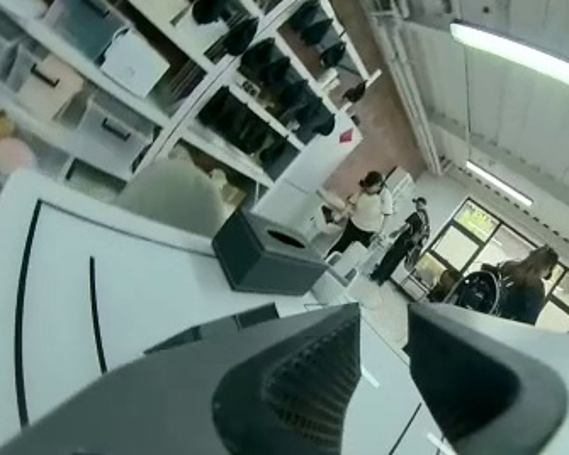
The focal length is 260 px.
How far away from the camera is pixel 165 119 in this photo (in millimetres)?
1630

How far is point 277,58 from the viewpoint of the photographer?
5.304 feet

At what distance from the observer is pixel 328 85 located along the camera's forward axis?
2.006 metres

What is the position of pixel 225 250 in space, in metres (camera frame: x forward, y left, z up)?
(0.522, 0.113, -0.044)

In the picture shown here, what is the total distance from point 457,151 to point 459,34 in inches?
122.23

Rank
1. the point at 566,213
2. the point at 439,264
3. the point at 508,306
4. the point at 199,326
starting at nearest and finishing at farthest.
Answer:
the point at 199,326 → the point at 508,306 → the point at 566,213 → the point at 439,264

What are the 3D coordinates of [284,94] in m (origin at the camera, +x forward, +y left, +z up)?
(1.834, 0.049, 0.994)

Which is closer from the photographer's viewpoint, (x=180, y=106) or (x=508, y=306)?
(x=508, y=306)

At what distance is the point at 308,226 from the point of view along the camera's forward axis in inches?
135.24

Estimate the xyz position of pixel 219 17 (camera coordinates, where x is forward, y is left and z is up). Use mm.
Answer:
(1305, 485, 1200)

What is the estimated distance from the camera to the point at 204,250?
52.2 cm

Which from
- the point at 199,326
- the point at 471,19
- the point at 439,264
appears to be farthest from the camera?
the point at 439,264

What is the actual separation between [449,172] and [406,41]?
297.6 centimetres

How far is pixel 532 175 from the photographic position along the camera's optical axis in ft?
7.826

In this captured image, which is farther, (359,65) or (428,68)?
(428,68)

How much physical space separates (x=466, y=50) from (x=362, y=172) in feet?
8.735

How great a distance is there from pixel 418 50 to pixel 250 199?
2819 mm

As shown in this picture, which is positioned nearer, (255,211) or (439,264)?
(255,211)

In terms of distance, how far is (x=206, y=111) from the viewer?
5.552 feet

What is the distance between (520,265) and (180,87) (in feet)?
9.310

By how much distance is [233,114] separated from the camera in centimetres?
176.7

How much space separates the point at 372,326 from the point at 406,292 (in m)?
5.071

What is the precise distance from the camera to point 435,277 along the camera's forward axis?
14.914ft
